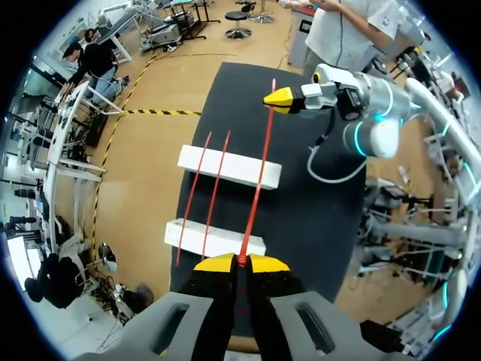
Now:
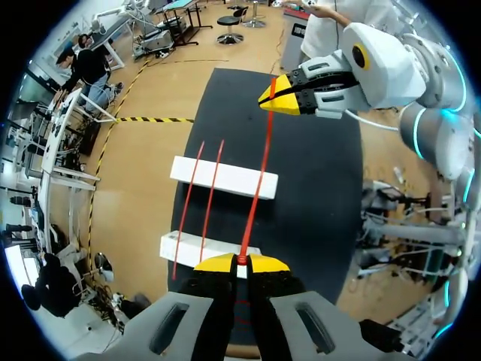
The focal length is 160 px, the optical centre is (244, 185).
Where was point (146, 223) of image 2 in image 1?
[151, 214]
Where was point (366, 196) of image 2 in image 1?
[370, 193]
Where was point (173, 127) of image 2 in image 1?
[181, 119]
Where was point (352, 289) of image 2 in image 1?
[353, 287]
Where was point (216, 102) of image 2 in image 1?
[223, 95]
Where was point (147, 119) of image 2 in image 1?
[155, 111]
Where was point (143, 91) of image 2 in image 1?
[150, 84]
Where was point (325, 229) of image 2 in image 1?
[326, 221]
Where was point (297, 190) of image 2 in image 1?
[300, 182]
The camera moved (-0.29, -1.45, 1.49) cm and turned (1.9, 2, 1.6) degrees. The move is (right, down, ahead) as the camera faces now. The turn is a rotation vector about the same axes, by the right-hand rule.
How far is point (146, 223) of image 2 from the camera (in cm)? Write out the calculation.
In image 1: (151, 214)
Lens distortion: too large to triangulate
Depth by eye ~ 122.3 cm
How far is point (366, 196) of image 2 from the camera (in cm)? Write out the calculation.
In image 1: (370, 193)
Lens distortion: too large to triangulate
Depth by eye ~ 103.2 cm
